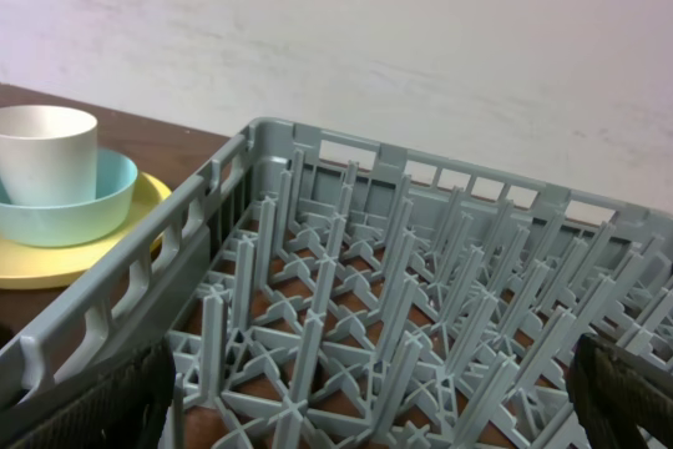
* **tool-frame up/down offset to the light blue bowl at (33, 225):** Down: 55 millimeters
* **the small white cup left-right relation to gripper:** Left
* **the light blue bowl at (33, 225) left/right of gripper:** Left
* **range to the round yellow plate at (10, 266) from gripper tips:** 334 millimeters
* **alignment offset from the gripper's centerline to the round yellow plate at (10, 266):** Left: 266 millimeters and down: 82 millimeters
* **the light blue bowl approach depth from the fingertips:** 198 millimeters
